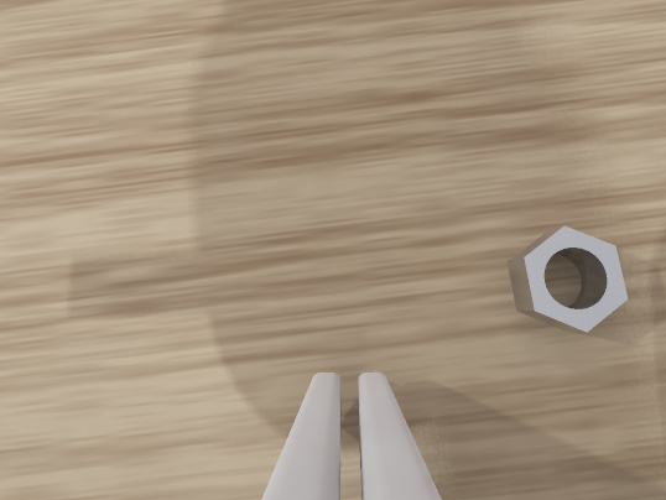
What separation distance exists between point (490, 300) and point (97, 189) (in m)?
0.098

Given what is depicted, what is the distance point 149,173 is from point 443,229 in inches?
2.86

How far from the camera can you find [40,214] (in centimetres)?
10.8

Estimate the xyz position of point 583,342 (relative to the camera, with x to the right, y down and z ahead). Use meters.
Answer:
(0.056, 0.021, 0.099)

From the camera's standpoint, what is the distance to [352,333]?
3.98 inches

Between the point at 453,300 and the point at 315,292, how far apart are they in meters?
0.032

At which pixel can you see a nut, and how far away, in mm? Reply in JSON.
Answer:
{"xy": [592, 272], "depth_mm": 96}

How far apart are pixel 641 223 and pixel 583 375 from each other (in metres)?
0.038

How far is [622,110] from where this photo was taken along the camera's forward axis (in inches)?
4.17

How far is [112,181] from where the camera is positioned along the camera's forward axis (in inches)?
4.26

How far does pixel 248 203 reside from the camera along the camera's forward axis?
0.106 metres

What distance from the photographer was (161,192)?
0.107m

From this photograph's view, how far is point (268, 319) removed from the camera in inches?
4.03

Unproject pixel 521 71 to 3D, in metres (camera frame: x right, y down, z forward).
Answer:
(0.047, -0.045, 0.108)

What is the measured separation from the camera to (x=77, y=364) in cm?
10.3
